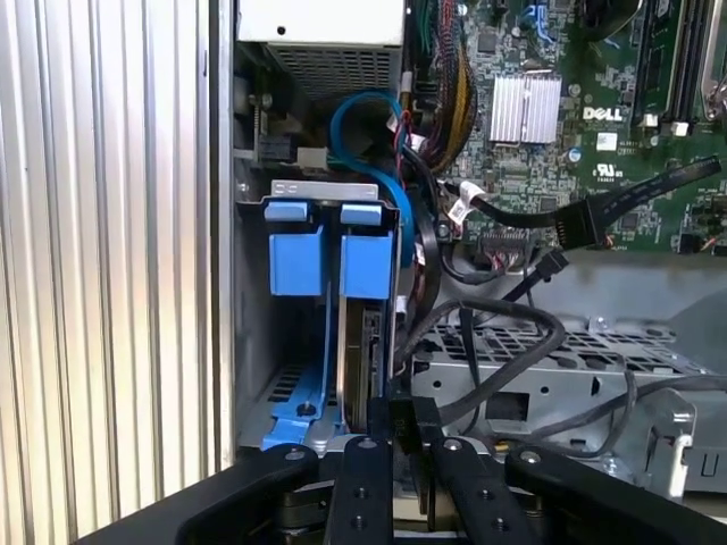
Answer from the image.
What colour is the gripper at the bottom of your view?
Black.
The spot at (21, 430) to the spot seen at (366, 274), how far? Tell me briefly.
Close to 0.375 m.
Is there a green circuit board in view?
Yes, at the top right.
Which of these two is further from the camera: the spot at (206, 125), the spot at (211, 101)? Tell me briefly.
The spot at (206, 125) lies farther out.
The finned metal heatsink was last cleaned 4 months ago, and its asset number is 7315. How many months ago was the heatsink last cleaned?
The heatsink was last cleaned 4 months ago.
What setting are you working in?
Inside an open computer case.
